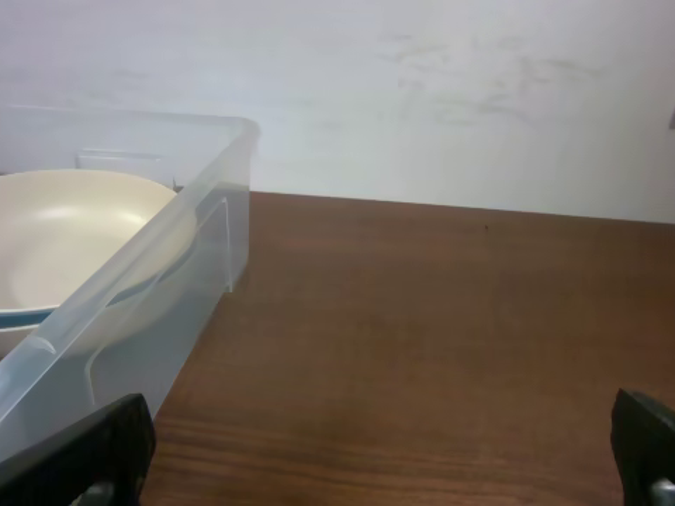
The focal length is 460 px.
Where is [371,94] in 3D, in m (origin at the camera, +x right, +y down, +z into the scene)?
(0.043, -0.194, 0.557)

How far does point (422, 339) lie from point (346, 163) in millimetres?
305

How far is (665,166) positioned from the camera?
54.4 centimetres

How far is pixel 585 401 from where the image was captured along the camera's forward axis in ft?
1.03

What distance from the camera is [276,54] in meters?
0.55

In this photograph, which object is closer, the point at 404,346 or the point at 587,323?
the point at 404,346

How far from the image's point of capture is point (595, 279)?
0.46m

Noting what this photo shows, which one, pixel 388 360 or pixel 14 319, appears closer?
pixel 14 319

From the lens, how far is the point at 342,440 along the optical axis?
288 millimetres

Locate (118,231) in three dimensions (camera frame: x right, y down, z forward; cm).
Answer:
(-20.3, -2.0, 44.1)

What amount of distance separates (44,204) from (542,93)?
1.759 feet

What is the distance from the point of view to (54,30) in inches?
22.67

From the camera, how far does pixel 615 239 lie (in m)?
0.54

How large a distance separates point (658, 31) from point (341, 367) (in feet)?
1.64

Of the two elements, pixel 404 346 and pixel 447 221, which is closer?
pixel 404 346

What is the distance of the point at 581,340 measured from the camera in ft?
1.23

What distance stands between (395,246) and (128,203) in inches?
10.75
